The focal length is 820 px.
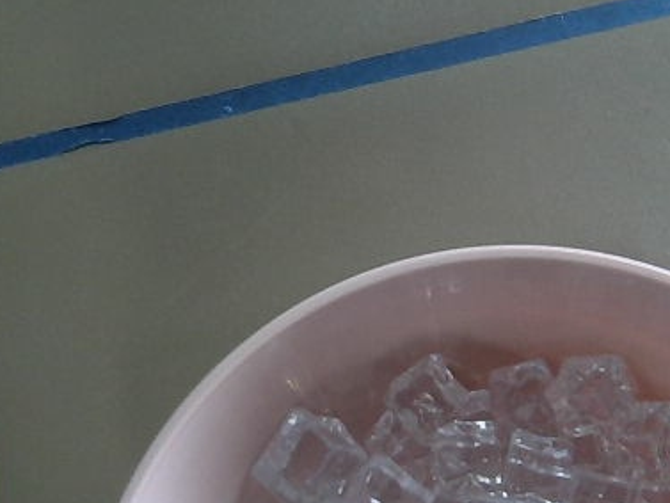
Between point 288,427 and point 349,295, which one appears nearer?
point 349,295

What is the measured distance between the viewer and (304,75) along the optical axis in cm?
31.8

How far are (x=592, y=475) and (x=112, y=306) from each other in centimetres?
18.2

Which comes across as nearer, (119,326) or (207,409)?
(207,409)

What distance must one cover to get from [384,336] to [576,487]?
73 millimetres

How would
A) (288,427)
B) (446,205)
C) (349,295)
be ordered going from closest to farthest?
(349,295) → (288,427) → (446,205)

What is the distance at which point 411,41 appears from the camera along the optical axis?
31.4cm

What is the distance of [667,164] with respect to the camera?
291 mm

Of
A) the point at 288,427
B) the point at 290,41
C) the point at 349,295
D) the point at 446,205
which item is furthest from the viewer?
the point at 290,41

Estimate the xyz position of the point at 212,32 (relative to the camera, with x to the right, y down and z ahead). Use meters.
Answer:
(-0.047, -0.084, 0.327)

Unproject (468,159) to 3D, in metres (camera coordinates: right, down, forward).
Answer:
(0.049, -0.034, 0.302)

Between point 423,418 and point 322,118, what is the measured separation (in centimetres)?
12.5

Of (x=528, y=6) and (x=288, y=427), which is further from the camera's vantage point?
(x=528, y=6)

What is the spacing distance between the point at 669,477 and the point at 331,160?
161 millimetres

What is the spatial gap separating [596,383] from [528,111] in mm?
111

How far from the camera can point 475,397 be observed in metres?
0.25

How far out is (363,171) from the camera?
0.31 meters

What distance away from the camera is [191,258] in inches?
12.24

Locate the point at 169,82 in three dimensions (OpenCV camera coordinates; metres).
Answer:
(-0.063, -0.065, 0.326)

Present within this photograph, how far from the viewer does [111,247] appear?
12.45 inches

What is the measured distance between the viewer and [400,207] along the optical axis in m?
0.30

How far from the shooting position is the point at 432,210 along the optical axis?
0.986ft

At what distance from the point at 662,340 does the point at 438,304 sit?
0.06m
